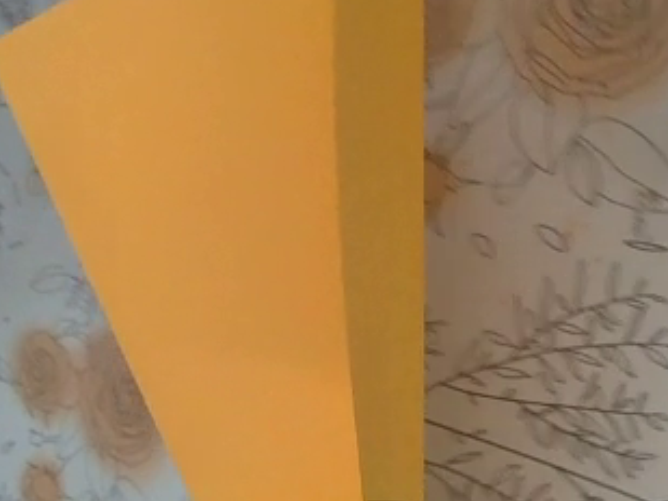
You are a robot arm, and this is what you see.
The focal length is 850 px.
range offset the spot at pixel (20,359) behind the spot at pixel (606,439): 4.9 inches
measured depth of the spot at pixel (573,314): 6.6 inches
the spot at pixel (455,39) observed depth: 7.2 inches
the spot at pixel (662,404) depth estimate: 6.2 inches
